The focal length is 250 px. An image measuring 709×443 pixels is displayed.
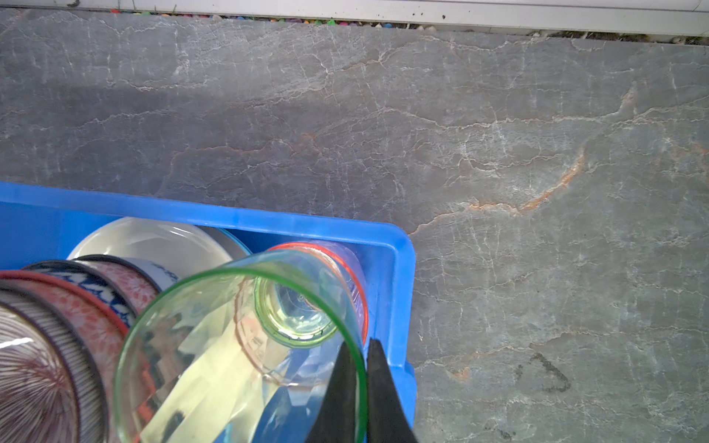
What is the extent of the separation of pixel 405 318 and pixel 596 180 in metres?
0.227

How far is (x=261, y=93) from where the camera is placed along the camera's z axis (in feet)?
0.818

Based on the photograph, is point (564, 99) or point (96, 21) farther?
point (96, 21)

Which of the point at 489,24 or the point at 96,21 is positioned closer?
the point at 489,24

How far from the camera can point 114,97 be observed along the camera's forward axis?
26.1 centimetres

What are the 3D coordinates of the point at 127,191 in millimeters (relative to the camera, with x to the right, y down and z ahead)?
(-241, -21, 259)

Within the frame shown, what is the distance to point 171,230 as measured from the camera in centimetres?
20.2

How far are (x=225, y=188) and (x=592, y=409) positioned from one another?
39.9 centimetres

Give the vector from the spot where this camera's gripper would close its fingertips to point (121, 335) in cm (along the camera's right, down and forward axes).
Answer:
(-11.5, 0.6, 2.7)

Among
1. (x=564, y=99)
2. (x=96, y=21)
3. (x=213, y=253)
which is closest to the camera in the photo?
(x=213, y=253)

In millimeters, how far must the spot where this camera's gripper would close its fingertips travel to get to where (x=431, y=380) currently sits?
186

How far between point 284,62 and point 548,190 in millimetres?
279

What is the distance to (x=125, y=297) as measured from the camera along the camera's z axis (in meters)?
0.132

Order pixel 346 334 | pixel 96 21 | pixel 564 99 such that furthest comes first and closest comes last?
pixel 96 21 > pixel 564 99 > pixel 346 334

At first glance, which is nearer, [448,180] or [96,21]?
[448,180]

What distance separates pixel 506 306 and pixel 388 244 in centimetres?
16.4

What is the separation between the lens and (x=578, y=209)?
22.9cm

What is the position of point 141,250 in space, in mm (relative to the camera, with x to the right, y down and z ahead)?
(-185, 30, 211)

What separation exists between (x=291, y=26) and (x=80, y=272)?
248 mm

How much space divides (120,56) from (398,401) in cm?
38.2

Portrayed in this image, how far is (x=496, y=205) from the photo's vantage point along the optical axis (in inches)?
9.17

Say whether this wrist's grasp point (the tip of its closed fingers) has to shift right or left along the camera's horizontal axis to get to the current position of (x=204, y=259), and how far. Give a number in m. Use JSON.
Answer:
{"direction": "left", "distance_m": 0.124}

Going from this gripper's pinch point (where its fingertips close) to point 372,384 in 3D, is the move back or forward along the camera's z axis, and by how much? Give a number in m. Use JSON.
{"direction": "back", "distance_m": 0.024}

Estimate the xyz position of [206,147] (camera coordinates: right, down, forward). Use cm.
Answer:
(-15.5, -6.3, 25.3)

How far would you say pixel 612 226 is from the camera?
227 mm

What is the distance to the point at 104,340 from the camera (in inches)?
4.50

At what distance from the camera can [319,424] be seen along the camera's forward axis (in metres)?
0.058
